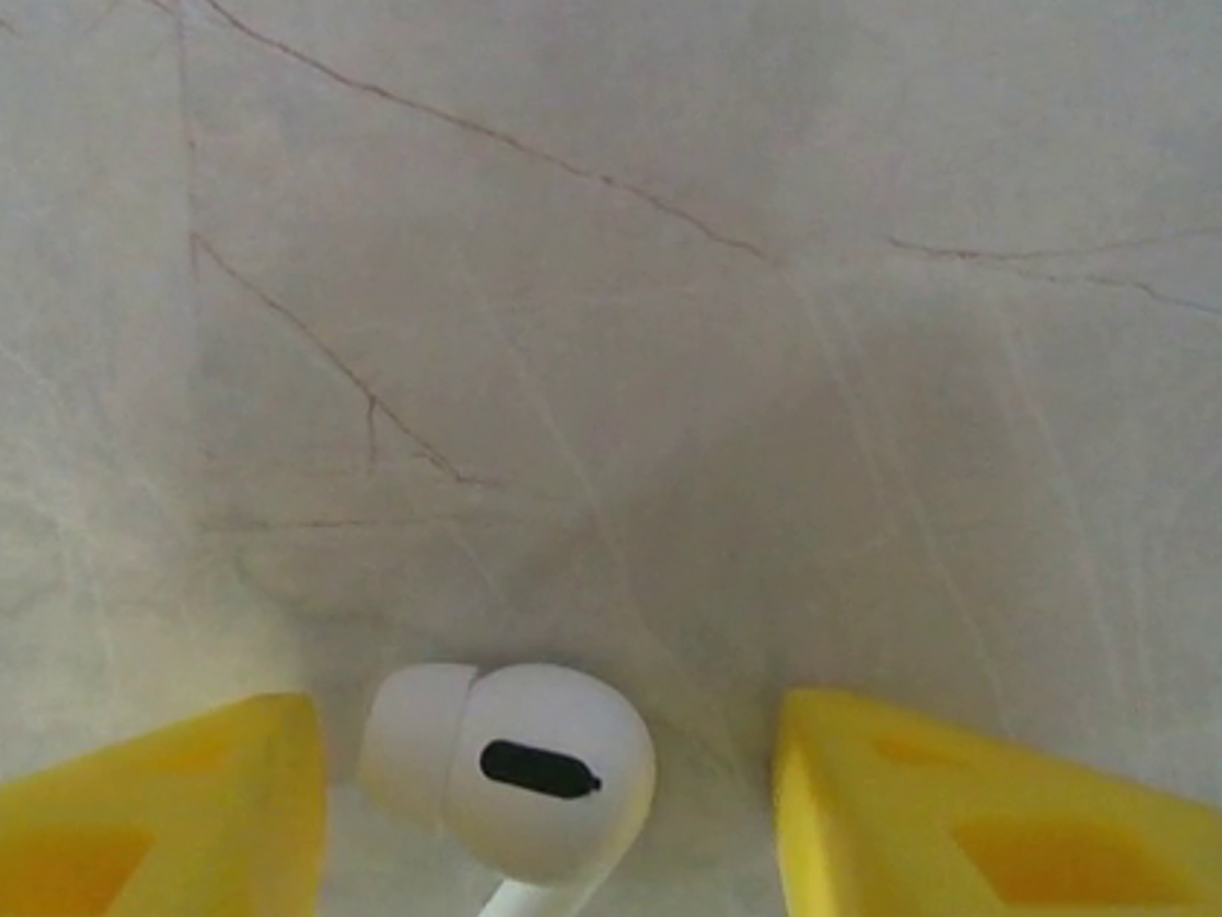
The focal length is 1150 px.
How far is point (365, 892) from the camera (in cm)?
10.0
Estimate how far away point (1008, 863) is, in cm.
7.1
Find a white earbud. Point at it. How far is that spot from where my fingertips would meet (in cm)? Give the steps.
Where the fingertips would meet: pixel (543, 752), depth ≈ 9.3 cm
White earbud: pixel (533, 769), depth ≈ 8.3 cm
Forward = object depth − fingertip depth = 8.3 − 9.3 = -1.0 cm
Right of the fingertips ≈ -0.1 cm
Down from the fingertips ≈ -0.3 cm
Total distance = √(forward² + right² + down²) = √((-1.0)² + (-0.1)² + (-0.3)²) = 1.0 cm
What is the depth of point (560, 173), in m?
0.079
